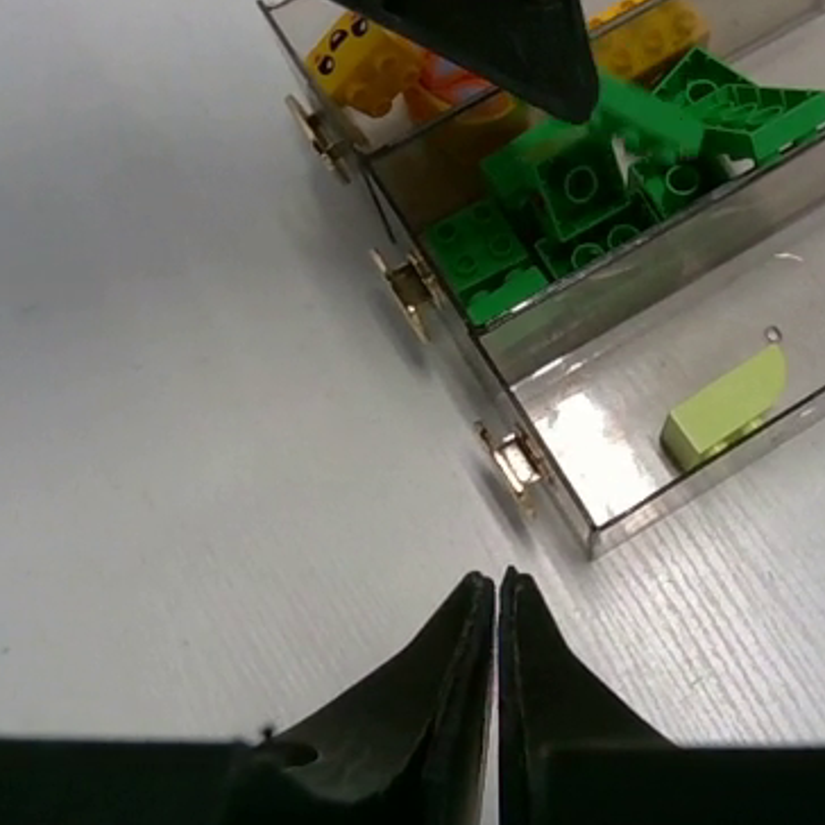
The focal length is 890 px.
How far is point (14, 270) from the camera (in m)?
0.383
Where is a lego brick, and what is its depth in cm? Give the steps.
Position in the image: (728, 409)
Edges: (665, 450), (784, 371)
Size in pixels = √((784 − 665)² + (450 − 371)²) = 143 px
Real size ≈ 5.2 cm
Distance = focal length × real size / size in pixels = 890 × 5.2 / 143 = 32.4 cm
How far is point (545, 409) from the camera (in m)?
0.354
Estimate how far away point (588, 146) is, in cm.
32.2
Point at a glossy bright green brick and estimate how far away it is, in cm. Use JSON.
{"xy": [472, 245], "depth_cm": 34.8}
